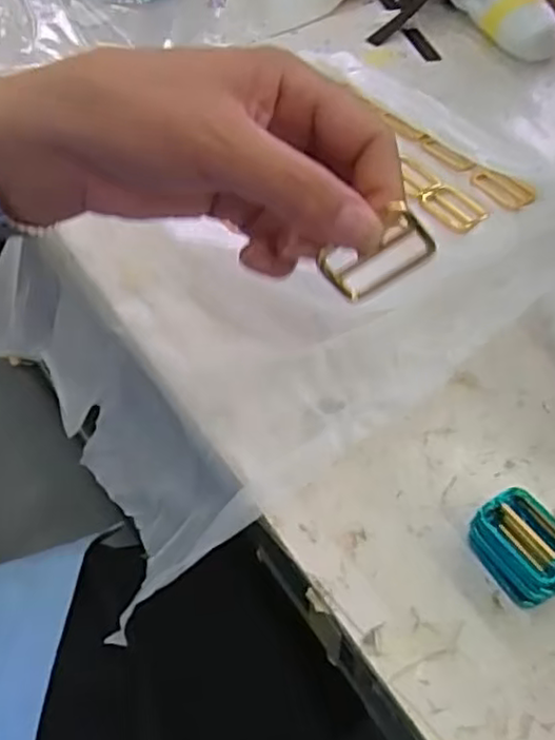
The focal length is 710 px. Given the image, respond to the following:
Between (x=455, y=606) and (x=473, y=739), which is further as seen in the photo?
(x=455, y=606)

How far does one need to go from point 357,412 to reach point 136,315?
149mm

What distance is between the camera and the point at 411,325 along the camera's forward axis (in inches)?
16.28

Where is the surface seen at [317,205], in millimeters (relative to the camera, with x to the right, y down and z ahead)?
(15, -60, 258)

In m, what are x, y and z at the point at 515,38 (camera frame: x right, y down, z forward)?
(0.210, -0.293, 0.625)

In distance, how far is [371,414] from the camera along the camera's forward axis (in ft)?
1.224

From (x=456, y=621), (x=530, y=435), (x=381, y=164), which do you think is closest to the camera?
(x=381, y=164)

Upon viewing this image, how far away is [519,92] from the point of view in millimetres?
607

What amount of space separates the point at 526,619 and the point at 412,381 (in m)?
0.127

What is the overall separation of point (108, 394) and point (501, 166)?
12.59 inches

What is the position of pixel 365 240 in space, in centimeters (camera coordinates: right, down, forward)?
(3.4, -4.9, 27.1)

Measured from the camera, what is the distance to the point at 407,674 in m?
0.308

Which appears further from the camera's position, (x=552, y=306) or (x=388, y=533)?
(x=552, y=306)

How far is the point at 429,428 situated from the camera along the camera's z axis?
1.262 ft

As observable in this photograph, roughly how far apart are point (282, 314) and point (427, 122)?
0.227 meters

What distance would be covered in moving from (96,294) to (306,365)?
150 mm

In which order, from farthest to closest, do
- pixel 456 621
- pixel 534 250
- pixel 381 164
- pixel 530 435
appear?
1. pixel 534 250
2. pixel 530 435
3. pixel 456 621
4. pixel 381 164

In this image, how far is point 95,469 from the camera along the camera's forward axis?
47.0 centimetres

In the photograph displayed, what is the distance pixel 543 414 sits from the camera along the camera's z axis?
394 millimetres

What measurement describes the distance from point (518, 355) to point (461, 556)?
5.16 inches

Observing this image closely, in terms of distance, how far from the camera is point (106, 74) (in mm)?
256

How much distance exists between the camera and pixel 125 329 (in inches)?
16.54
